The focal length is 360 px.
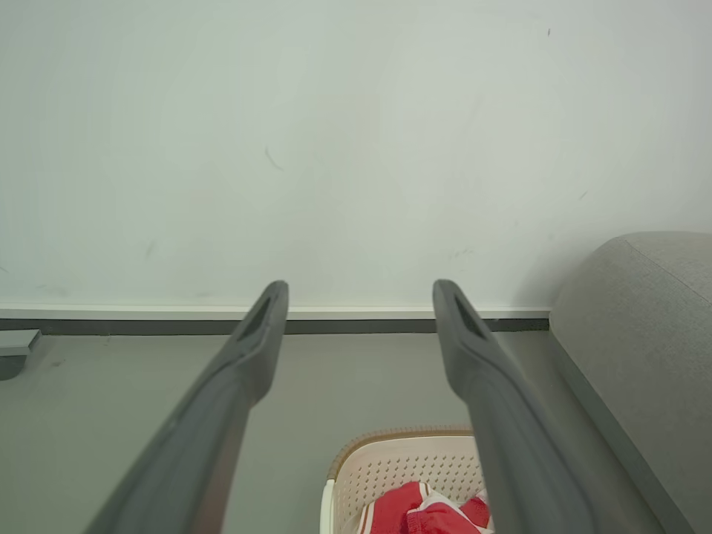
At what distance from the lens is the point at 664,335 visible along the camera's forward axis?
1.596ft

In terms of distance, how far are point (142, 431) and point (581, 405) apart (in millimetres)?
765

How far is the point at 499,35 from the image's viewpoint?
526mm

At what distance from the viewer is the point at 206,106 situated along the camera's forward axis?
513mm

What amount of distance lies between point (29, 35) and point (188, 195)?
26.8 centimetres

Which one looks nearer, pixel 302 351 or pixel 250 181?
pixel 250 181

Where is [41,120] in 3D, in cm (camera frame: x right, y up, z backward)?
(-43.1, 20.2, -48.6)

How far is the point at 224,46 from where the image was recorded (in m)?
0.481

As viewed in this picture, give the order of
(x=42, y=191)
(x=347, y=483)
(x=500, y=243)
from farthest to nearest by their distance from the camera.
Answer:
1. (x=500, y=243)
2. (x=42, y=191)
3. (x=347, y=483)

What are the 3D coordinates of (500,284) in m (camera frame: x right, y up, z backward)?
(0.310, -0.039, -0.771)

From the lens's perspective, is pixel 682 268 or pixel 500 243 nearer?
pixel 682 268

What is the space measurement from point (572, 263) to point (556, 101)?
0.348 metres

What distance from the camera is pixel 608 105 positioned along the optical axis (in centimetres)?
60.4

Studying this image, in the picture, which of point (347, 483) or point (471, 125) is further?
point (471, 125)

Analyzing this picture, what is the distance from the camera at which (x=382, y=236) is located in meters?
0.666

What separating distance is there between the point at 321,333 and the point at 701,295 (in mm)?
628

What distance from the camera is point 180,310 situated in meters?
0.670

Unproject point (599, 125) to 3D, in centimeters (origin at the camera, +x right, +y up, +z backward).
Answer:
(41.9, 24.5, -62.0)

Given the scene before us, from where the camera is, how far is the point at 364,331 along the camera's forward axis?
78.2 centimetres

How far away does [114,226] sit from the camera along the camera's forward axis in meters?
0.575

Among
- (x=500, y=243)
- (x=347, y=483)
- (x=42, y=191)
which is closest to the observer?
(x=347, y=483)

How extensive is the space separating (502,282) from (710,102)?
48.6 cm

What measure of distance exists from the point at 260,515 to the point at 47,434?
344 mm
